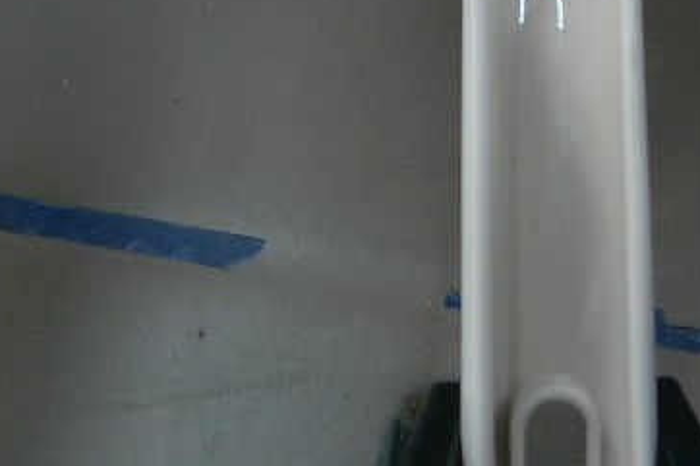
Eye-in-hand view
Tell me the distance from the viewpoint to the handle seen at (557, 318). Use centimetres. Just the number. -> 16.1
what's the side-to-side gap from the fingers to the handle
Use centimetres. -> 0.2 right
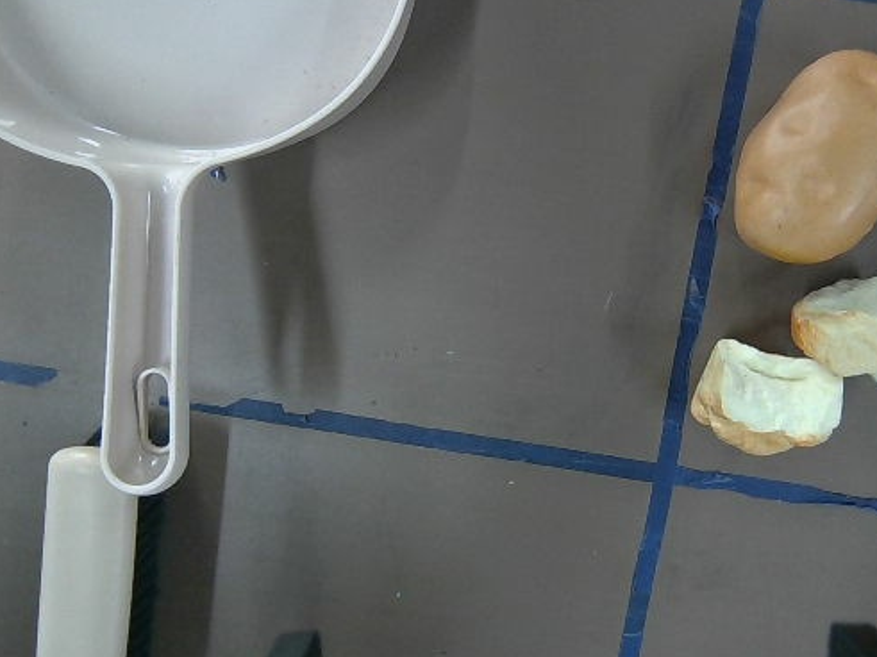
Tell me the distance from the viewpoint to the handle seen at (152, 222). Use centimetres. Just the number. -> 31.9
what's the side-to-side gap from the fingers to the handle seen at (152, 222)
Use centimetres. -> 15.0 left
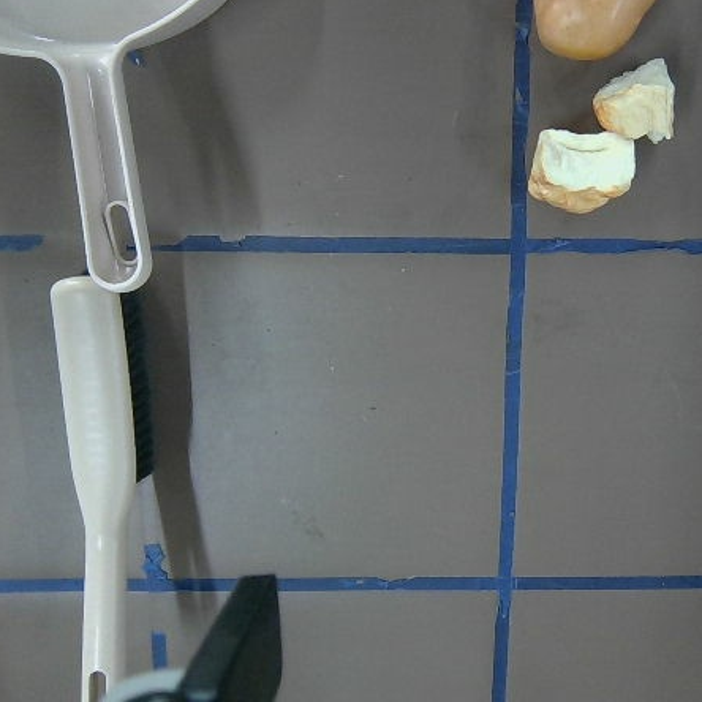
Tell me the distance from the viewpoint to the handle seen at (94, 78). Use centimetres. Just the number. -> 37.4
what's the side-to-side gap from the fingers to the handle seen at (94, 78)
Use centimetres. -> 19.2 left
